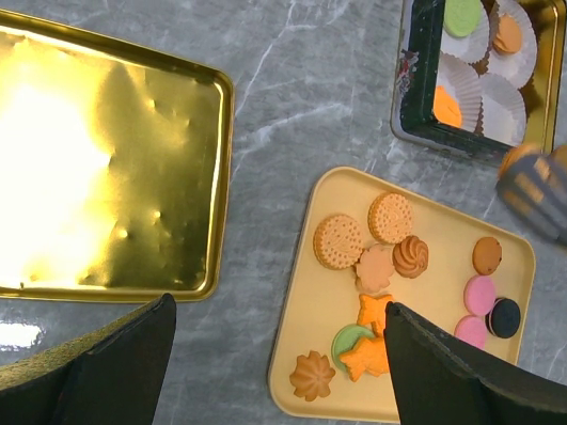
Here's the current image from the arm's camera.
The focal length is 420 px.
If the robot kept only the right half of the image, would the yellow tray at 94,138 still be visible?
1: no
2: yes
1: no
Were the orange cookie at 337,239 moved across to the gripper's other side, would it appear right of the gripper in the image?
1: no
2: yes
1: no
